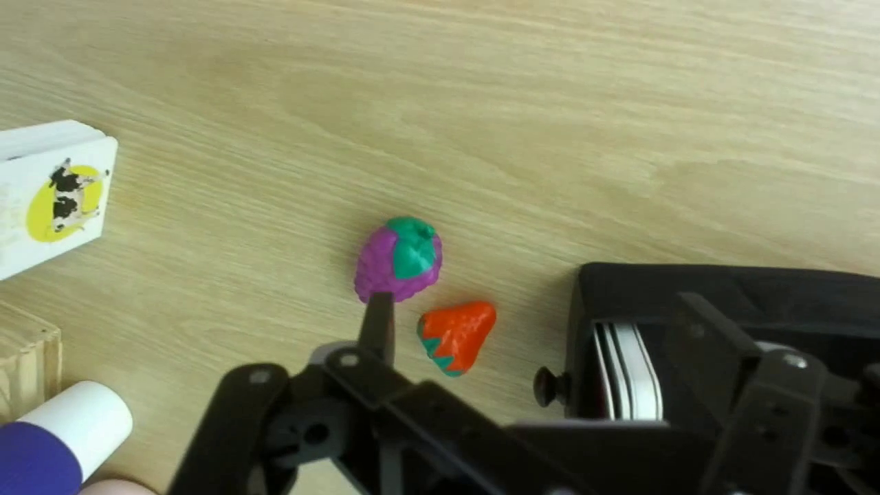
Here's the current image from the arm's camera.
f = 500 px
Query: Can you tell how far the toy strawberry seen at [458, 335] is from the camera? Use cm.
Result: 31.0 centimetres.
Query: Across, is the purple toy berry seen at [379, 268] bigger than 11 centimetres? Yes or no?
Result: No.
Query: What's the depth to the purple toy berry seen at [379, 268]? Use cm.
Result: 29.5 centimetres.
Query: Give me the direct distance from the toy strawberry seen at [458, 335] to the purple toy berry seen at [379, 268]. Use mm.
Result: 65 millimetres.
